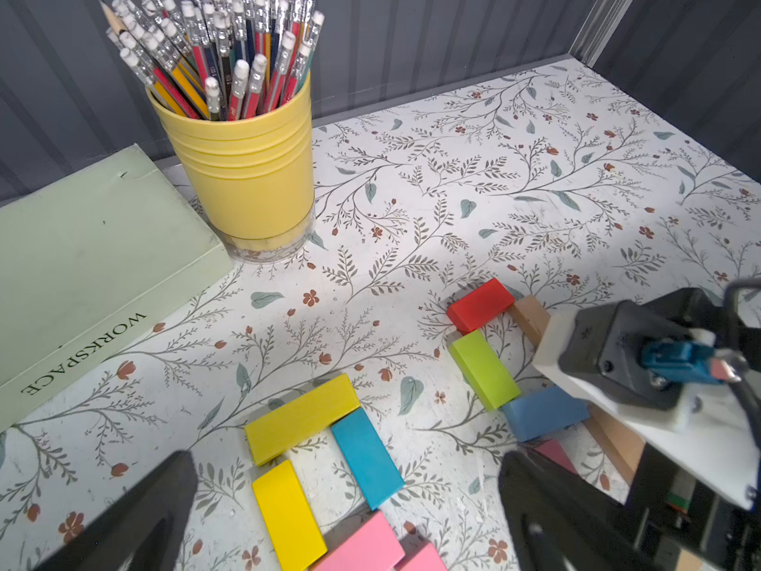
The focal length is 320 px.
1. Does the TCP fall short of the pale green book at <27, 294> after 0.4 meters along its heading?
no
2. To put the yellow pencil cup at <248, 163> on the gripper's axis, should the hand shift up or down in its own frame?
up
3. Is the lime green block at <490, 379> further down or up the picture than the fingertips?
up
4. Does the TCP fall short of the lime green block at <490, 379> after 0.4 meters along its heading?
no
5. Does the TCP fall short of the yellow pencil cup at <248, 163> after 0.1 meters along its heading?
yes
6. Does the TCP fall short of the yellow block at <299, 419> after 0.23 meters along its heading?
no
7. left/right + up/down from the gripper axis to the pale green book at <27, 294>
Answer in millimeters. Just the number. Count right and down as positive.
-266, 40
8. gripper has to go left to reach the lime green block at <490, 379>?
no
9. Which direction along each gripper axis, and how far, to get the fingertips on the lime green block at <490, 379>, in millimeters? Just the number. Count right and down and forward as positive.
123, 103, 146
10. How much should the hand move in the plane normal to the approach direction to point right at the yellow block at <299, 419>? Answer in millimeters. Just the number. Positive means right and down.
-36, 115
